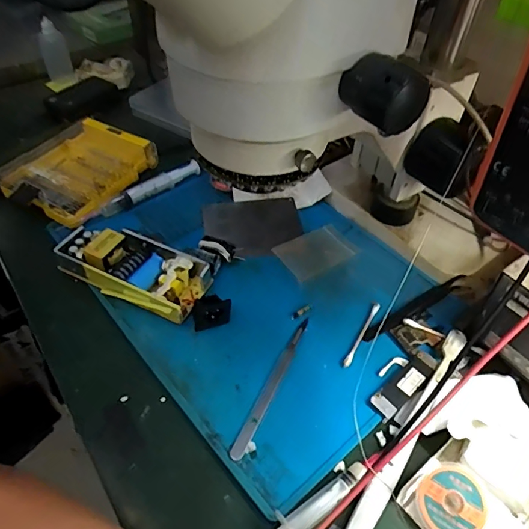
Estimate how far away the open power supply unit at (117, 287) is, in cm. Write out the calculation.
Edge pixels: (62, 240), (202, 296)
Actual size across the line of sight ≈ 13.6 cm
Apparent size = √((202 - 62)² + (296 - 240)²) = 151 px
Focal length ≈ 450 px
Depth = focal length × actual size / apparent size = 450 × 13.6 / 151 = 40.5 cm
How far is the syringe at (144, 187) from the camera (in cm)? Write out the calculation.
Edge pixels: (100, 212), (198, 164)
Actual size across the line of sight ≈ 12.0 cm
Apparent size = √((198 - 100)² + (212 - 164)²) = 109 px
Depth = focal length × actual size / apparent size = 450 × 12.0 / 109 = 49.5 cm
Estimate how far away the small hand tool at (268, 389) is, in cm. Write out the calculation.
Edge pixels: (308, 321), (236, 461)
Actual size across the line of sight ≈ 12.0 cm
Apparent size = √((308 - 236)² + (461 - 321)²) = 157 px
Depth = focal length × actual size / apparent size = 450 × 12.0 / 157 = 34.4 cm
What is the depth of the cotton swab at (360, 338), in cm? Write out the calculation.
Edge pixels: (377, 302), (344, 368)
Actual size across the line of sight ≈ 6.1 cm
Apparent size = √((377 - 344)² + (368 - 302)²) = 74 px
Depth = focal length × actual size / apparent size = 450 × 6.1 / 74 = 37.1 cm
